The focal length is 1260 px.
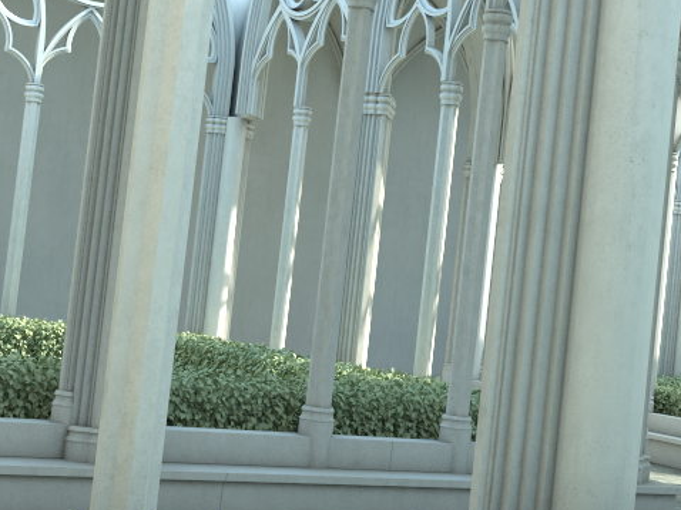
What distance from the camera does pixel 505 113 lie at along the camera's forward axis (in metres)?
20.1

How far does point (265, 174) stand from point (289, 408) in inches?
545

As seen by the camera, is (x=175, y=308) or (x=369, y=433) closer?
(x=175, y=308)

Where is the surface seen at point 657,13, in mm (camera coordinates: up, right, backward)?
(839, 1100, -4417)

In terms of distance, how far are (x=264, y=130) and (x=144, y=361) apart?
19740 mm

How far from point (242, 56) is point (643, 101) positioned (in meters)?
13.7

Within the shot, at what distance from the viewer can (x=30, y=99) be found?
55.1 feet

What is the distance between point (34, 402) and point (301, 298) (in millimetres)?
15118

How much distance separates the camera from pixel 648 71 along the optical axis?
4.41m

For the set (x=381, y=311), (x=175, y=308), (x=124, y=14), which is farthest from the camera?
(x=381, y=311)

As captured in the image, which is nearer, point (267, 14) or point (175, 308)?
point (175, 308)

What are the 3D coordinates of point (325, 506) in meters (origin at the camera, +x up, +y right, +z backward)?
(-1.80, -0.11, -9.08)

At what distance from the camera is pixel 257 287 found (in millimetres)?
23301

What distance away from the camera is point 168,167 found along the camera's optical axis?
3.77 m

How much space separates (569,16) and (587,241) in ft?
2.66

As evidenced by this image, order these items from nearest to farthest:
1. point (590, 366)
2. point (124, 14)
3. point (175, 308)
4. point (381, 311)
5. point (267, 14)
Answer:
point (175, 308), point (590, 366), point (124, 14), point (267, 14), point (381, 311)

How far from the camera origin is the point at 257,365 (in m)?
14.3

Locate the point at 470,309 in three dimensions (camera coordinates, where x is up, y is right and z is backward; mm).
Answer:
(-434, 1032, -10079)

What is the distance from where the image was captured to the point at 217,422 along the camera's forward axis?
9598 mm

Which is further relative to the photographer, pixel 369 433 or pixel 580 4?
pixel 369 433

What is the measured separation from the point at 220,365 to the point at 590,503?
36.8 feet

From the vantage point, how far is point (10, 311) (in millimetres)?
16712

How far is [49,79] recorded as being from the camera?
21.2m
